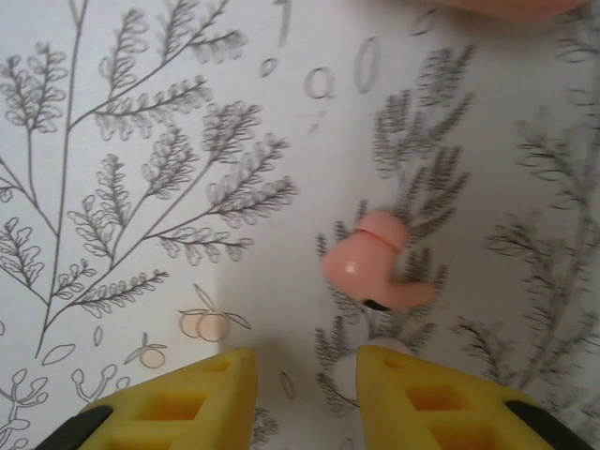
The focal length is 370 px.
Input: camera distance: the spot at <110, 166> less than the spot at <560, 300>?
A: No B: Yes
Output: B
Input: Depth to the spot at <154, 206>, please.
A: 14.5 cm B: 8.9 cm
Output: B
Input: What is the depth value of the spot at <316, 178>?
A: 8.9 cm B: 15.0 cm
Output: A
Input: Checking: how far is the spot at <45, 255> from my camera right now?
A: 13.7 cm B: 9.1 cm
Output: B
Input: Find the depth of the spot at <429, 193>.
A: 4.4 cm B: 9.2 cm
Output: B
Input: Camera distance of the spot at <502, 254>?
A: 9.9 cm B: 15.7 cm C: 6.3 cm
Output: A
